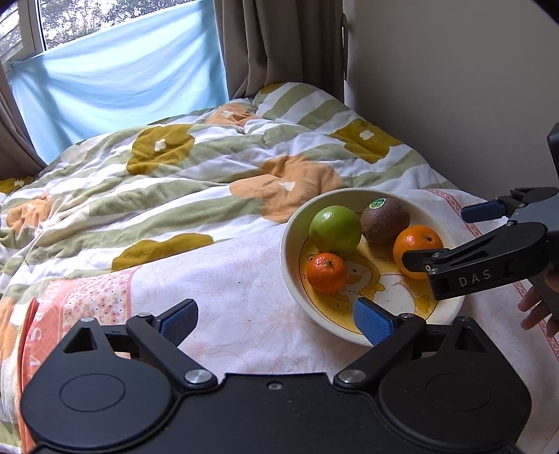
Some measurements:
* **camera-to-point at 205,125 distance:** 779 millimeters
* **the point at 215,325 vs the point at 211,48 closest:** the point at 215,325
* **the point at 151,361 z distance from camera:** 72 millimeters
